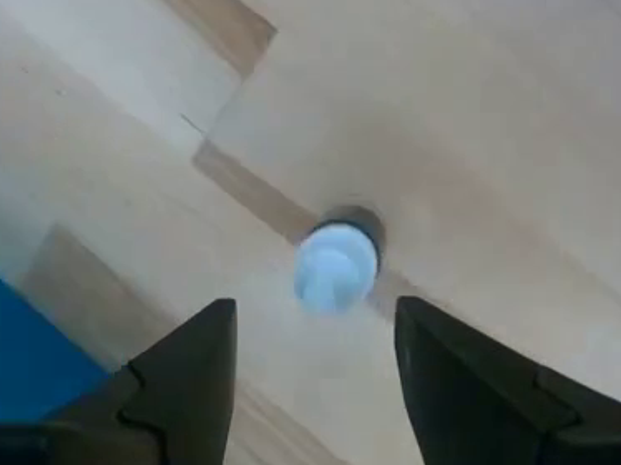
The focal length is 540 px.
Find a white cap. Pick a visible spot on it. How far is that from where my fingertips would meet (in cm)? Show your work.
Where the fingertips would meet: pixel (321, 325), depth ≈ 11.0 cm
White cap: pixel (336, 251), depth ≈ 11.9 cm
Forward = object depth − fingertip depth = 11.9 − 11.0 = 0.9 cm
Right of the fingertips ≈ 0.4 cm
Down from the fingertips ≈ -1.5 cm
Distance = √(forward² + right² + down²) = √(0.9² + 0.4² + (-1.5)²) = 1.8 cm
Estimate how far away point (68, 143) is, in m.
0.160
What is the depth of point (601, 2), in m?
0.115
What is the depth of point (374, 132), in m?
0.135
